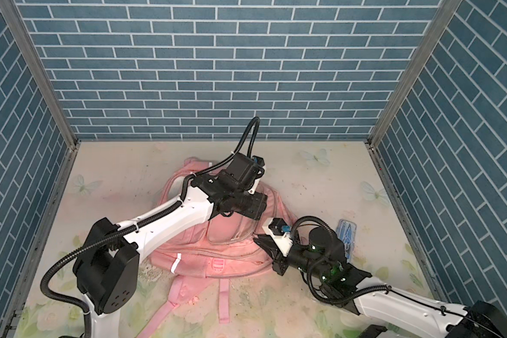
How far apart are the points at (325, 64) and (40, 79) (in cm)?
92.0
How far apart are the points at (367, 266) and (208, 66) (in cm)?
77.6
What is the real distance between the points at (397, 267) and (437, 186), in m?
0.269
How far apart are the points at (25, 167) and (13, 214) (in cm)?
14.4
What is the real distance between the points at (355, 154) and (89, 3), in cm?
103.0
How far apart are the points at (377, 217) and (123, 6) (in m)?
1.017
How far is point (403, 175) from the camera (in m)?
1.097
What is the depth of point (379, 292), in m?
0.578
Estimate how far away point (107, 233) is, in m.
0.488
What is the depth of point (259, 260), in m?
0.839
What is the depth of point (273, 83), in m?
1.077
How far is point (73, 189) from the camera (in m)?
1.089
